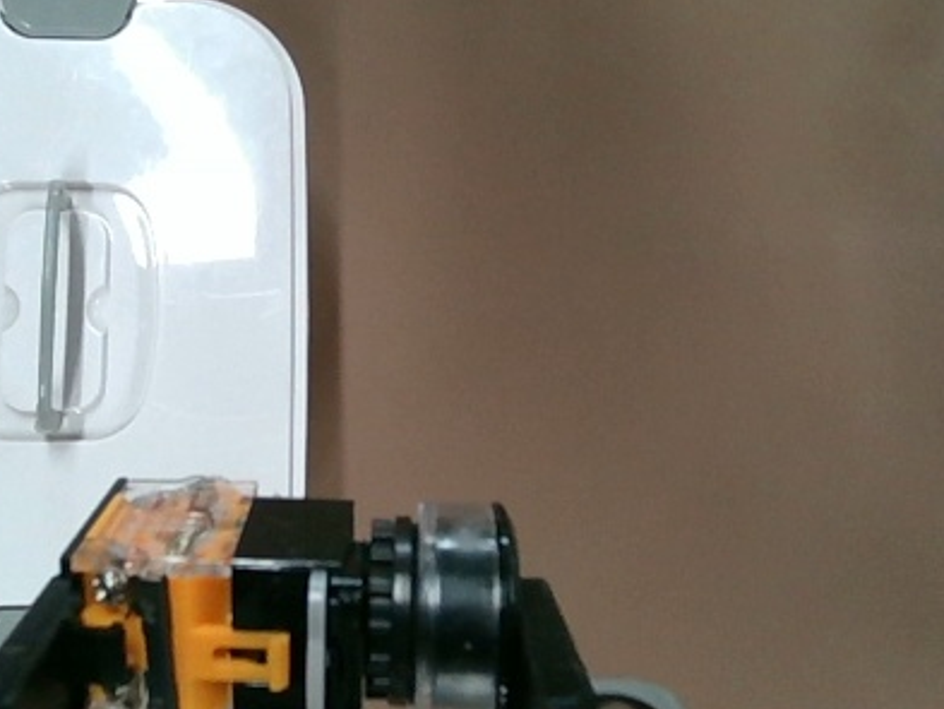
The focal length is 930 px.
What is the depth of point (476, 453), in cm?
59.9
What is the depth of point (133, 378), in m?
0.440
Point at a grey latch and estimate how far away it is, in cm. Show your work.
Location: (46, 10)
Endpoints: (0, 7), (130, 10)
Size in pixels = sqrt((130 - 0)^2 + (10 - 7)^2) = 130 px
Real size ≈ 6.4 cm
Depth = focal length * real size / size in pixels = 930 * 6.4 / 130 = 45.8 cm
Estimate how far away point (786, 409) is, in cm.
62.1
